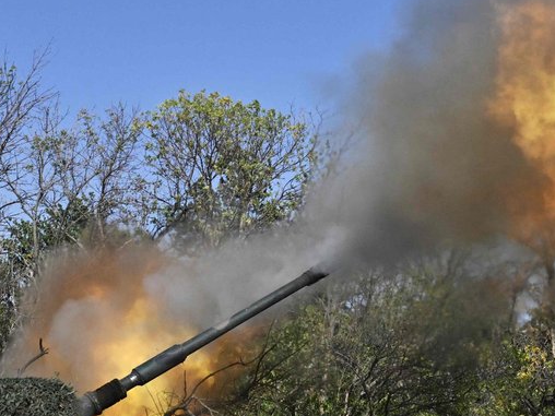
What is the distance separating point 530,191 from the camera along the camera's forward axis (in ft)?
68.4

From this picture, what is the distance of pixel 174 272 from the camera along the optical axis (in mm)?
24670

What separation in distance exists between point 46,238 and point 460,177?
2830cm

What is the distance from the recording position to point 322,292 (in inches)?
1177

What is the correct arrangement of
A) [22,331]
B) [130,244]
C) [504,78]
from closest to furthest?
1. [504,78]
2. [22,331]
3. [130,244]

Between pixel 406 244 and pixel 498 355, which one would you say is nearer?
pixel 406 244

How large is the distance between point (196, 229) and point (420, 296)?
50.1 feet

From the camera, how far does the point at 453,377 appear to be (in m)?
29.8

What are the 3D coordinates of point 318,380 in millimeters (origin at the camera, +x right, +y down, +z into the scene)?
(1093, 4564, 31172)

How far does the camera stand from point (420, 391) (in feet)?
96.9

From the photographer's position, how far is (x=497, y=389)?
3118cm

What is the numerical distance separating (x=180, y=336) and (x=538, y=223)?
7.54 meters

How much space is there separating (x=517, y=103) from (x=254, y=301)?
6131mm

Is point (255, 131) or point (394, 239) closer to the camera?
point (394, 239)

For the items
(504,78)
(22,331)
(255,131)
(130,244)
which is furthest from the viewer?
(255,131)

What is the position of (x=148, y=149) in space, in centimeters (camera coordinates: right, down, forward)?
(-510, -233, 4596)

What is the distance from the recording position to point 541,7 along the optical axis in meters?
20.1

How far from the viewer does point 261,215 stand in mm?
42369

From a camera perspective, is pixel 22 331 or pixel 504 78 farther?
pixel 22 331

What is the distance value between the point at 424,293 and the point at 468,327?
175cm

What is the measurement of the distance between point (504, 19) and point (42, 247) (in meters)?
29.4

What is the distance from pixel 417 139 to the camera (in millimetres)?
21048

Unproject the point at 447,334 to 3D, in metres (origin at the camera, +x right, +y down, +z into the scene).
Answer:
(4.20, 3.13, 28.93)
